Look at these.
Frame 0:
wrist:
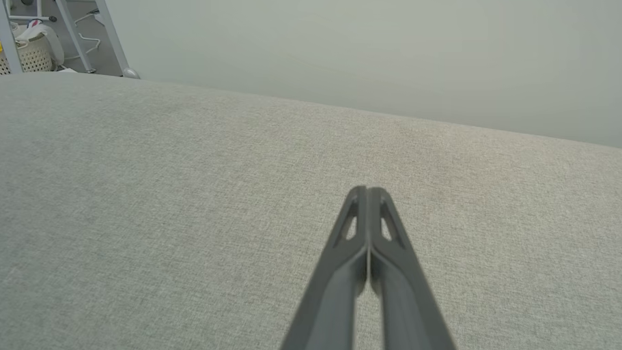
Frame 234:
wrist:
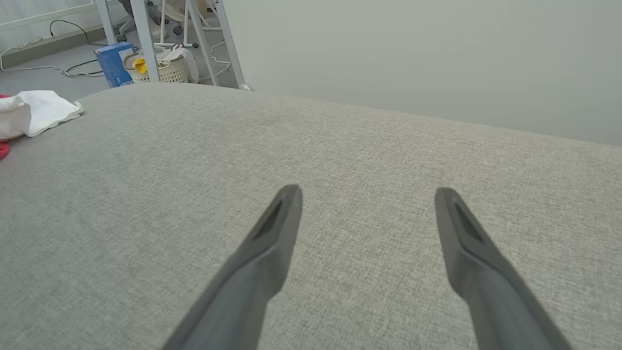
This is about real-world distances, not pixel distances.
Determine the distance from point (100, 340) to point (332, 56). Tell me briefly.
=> Roughly 50.9 cm.
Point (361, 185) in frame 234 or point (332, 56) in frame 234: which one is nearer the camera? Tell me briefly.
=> Point (361, 185) in frame 234 is closest.
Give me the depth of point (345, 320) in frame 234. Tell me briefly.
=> About 14.2 cm from the camera.
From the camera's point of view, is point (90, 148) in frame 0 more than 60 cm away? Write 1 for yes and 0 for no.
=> 0
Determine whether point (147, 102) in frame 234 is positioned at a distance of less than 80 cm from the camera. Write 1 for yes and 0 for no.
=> 1
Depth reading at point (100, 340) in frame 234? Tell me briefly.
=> About 16.0 cm.
